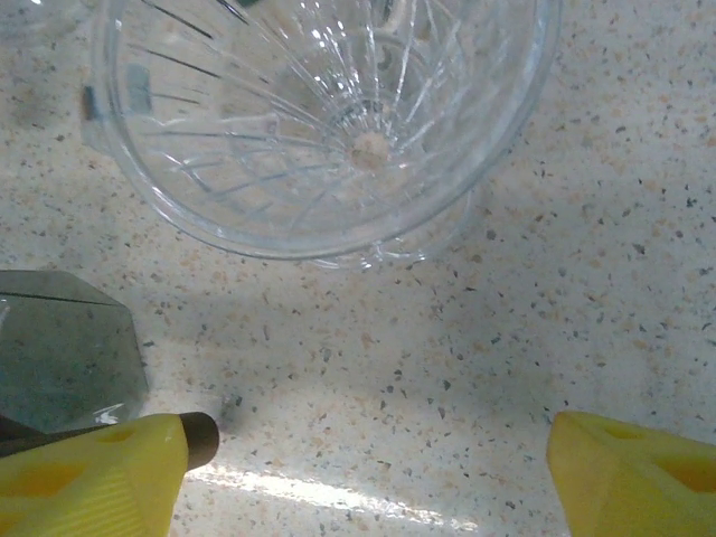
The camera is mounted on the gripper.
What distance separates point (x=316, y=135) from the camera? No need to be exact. About 7 in
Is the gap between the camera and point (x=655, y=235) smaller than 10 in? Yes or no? Yes
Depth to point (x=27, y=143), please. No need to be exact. About 8 in
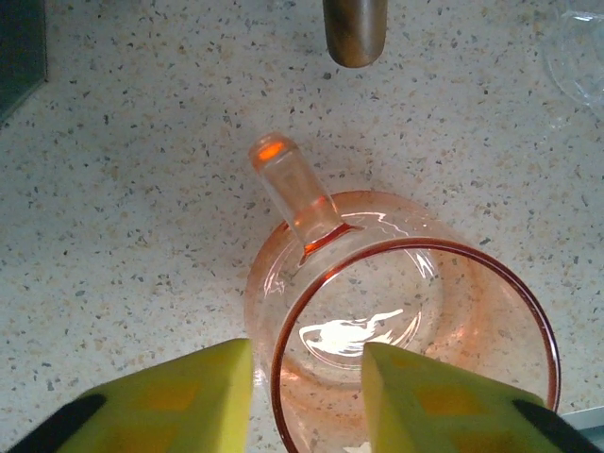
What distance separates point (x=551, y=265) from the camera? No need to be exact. About 7 in
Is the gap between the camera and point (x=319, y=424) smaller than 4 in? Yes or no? No
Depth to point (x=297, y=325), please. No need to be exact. About 7 in
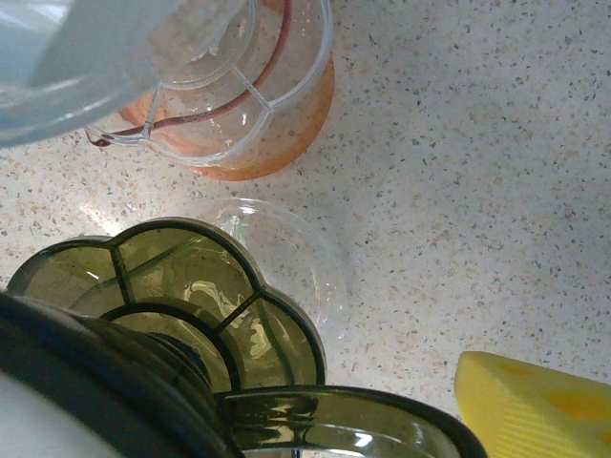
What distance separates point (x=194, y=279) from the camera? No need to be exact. About 4 in
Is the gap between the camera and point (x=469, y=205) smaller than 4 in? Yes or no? No
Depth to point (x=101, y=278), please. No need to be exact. About 4 in
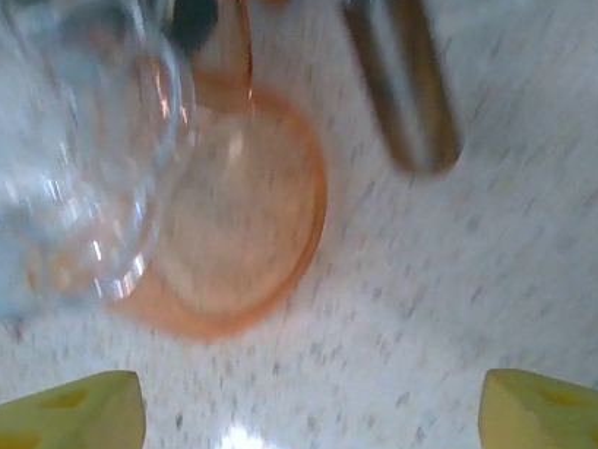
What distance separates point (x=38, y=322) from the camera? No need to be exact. About 11 in
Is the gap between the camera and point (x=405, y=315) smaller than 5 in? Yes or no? No
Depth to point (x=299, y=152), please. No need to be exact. About 9 in
